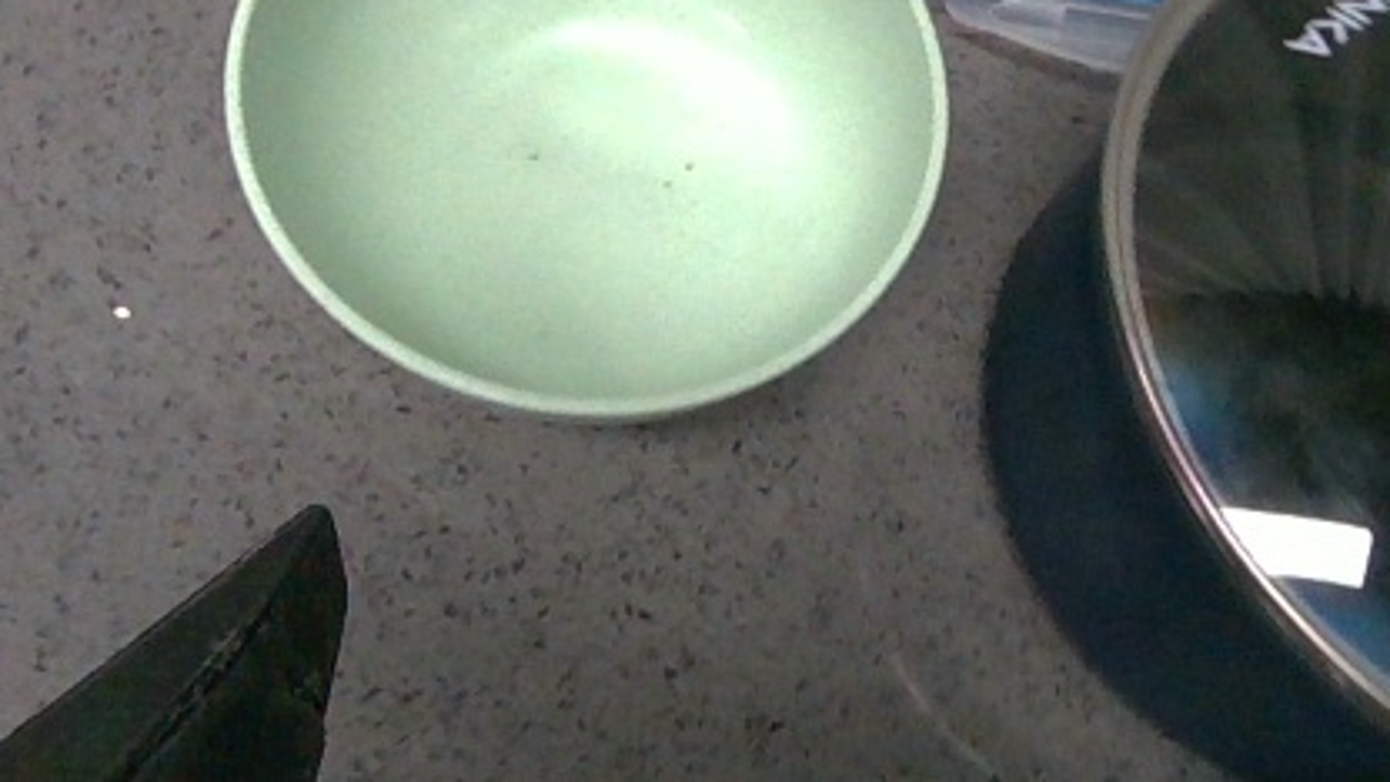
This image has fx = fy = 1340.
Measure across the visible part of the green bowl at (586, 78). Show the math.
True size ~ 13.1 cm
Opposite edges: (228, 106), (943, 106)
Size in the image = 943 - 228 = 715 px
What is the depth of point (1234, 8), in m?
0.234
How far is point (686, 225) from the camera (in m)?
0.294
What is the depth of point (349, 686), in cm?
24.8
